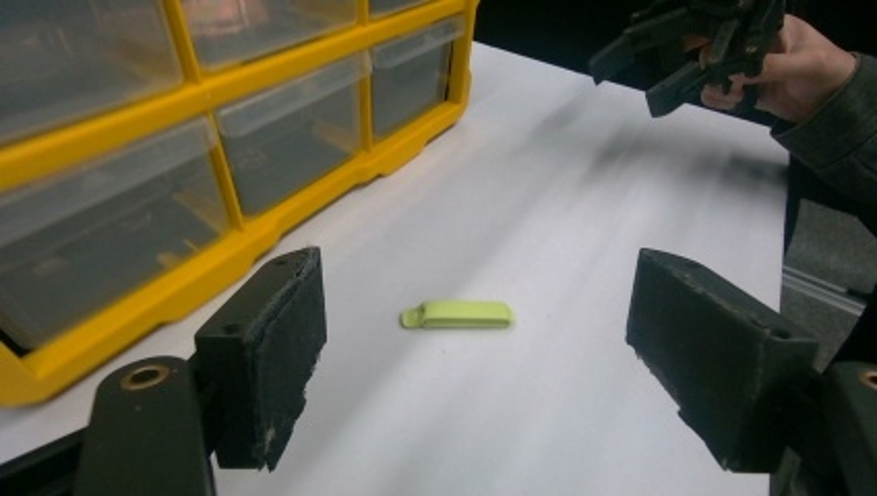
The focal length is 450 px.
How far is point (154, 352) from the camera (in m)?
0.247
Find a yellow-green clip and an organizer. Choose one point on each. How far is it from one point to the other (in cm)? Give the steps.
Yellow-green clip: pixel (456, 315), depth ≈ 26.9 cm
Organizer: pixel (288, 96), depth ≈ 25.9 cm
Gap across the image ≈ 16.1 cm
Depth gap = 26.9 − 25.9 = 1.0 cm
Straight-line distance = √(gap across the image² + depth gap²) = √(16.1² + 1.0²) = 16.1 cm
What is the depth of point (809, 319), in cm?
110.6
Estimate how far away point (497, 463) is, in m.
0.220
